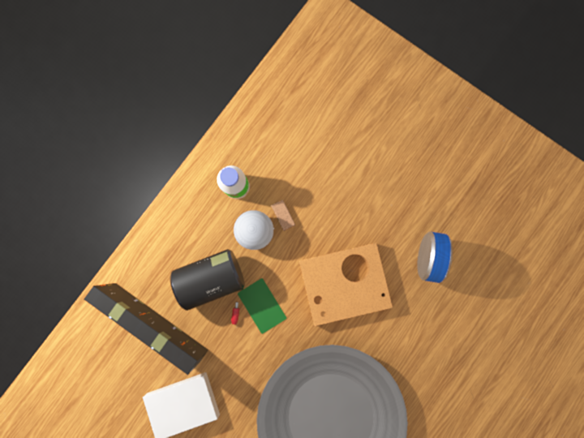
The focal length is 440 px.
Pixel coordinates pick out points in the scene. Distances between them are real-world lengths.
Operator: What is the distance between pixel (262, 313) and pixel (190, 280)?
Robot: 149 millimetres.
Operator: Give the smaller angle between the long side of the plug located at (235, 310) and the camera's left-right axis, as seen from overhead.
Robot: 83°.
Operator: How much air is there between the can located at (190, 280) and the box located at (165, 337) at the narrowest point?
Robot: 42 millimetres.
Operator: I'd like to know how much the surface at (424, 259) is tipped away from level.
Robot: 90°.
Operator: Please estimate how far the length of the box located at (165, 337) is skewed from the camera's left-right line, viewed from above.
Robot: 35°.
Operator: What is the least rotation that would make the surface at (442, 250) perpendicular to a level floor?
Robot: 75°.
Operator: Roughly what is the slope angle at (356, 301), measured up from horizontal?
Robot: 0°.
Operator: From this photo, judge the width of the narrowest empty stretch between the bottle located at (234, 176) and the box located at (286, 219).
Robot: 51 millimetres.
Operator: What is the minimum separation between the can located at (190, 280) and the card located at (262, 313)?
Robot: 15 millimetres.
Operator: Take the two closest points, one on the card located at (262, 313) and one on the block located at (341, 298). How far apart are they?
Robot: 45 millimetres.
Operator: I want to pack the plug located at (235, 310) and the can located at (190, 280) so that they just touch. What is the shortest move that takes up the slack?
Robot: 25 millimetres.
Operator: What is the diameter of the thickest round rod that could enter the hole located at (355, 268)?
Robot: 49 millimetres.
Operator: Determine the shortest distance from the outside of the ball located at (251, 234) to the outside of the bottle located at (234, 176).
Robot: 33 millimetres.
